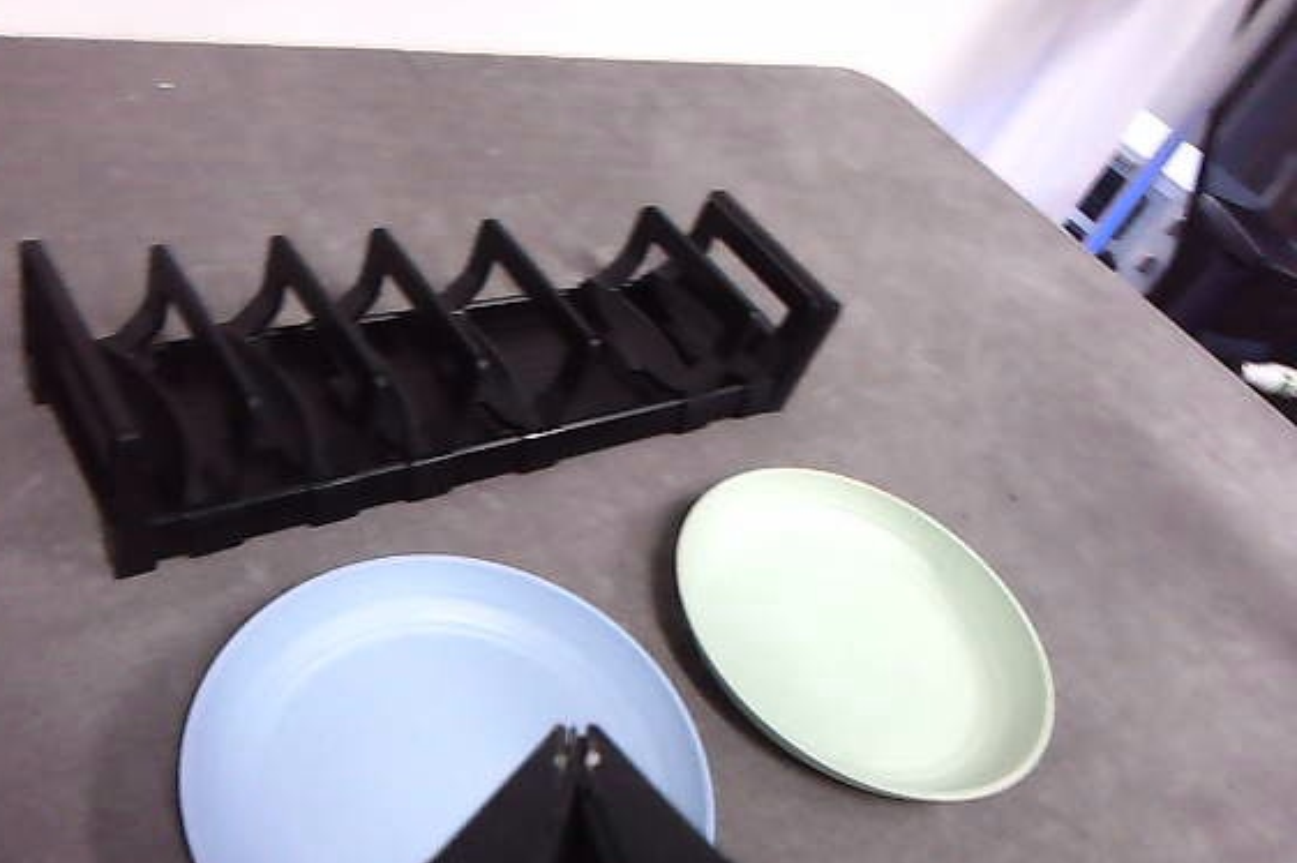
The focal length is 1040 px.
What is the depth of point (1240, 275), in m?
1.34
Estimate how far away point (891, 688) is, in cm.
51.8
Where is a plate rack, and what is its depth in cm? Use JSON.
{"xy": [425, 368], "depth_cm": 52.7}
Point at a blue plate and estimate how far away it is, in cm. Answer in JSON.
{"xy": [425, 760], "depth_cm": 41.5}
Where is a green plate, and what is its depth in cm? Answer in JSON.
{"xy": [864, 626], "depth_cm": 54.1}
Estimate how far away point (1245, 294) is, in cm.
137.4
